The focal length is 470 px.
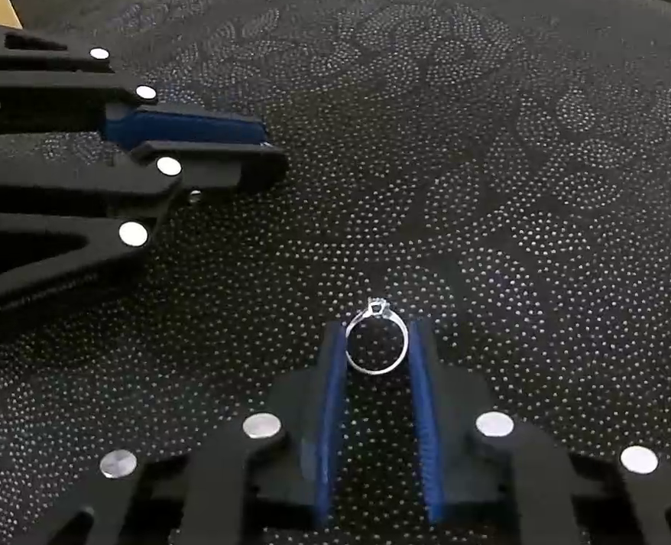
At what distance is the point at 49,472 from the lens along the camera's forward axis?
0.390 ft

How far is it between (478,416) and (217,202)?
117 millimetres

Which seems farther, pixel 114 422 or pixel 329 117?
pixel 329 117

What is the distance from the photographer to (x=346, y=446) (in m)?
0.118

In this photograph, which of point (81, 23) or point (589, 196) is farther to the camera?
point (81, 23)

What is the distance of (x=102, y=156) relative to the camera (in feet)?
0.604

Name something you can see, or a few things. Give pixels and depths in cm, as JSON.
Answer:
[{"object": "stone", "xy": [378, 306], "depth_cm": 13.7}, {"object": "black dotted cloth", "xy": [605, 181], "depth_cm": 15.0}]

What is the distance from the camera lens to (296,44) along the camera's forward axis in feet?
0.681

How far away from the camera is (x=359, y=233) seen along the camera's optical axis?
150 mm

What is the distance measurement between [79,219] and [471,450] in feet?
0.313

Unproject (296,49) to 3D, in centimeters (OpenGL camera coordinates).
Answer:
(-2.0, 10.5, -20.5)

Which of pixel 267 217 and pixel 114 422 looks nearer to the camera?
pixel 114 422

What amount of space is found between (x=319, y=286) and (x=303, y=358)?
0.023 metres

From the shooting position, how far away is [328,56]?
20.0 cm

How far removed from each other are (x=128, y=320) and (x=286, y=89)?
11.6 cm

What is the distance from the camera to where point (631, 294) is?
0.128 m

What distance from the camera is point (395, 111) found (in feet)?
0.580

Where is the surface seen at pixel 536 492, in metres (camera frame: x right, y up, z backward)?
(0.030, -0.035, -0.062)
